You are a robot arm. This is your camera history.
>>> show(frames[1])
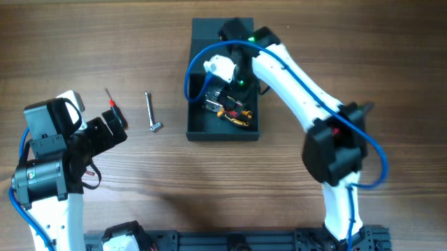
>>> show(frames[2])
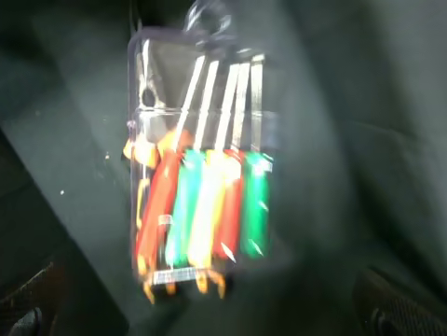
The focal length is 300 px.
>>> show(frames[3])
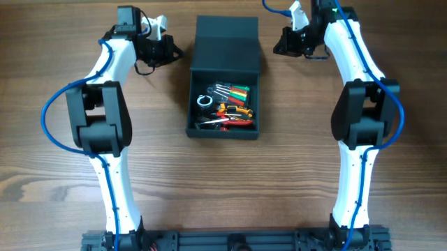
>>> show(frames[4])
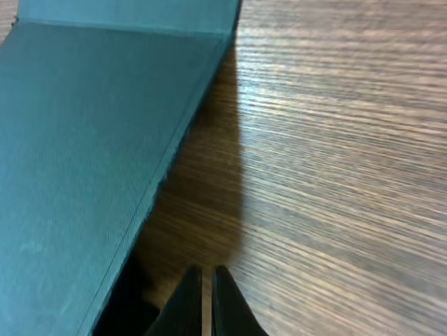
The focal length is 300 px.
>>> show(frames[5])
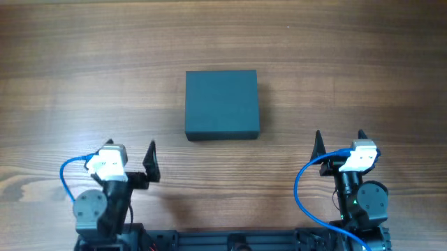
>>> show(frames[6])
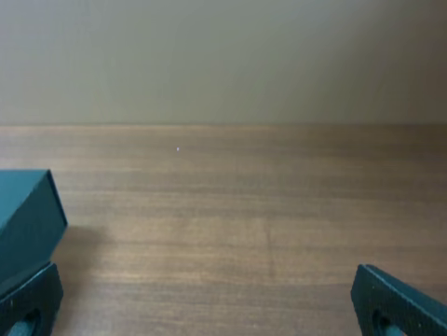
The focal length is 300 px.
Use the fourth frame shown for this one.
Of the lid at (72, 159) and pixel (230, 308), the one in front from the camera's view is pixel (230, 308).
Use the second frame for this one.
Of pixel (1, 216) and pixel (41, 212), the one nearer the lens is pixel (1, 216).
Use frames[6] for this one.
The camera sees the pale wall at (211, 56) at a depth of 56 cm.
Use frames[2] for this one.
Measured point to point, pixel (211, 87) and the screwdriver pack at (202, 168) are 4 cm apart.
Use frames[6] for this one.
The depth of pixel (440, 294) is 30 cm.
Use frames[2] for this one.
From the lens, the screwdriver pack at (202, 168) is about 15 cm away.
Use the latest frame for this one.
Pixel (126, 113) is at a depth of 61 cm.
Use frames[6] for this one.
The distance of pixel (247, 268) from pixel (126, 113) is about 43 cm.
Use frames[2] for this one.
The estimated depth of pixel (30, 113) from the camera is 17 cm.
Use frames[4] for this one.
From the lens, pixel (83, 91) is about 17 cm away.
